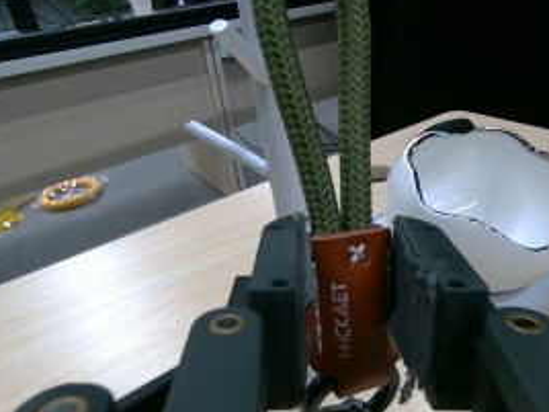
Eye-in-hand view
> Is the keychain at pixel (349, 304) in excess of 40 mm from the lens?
Yes
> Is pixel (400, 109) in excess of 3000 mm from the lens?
No
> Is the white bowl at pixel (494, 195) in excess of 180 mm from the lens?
Yes
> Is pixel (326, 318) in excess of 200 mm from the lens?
No
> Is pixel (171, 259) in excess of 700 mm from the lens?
No
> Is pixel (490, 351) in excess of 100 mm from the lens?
No
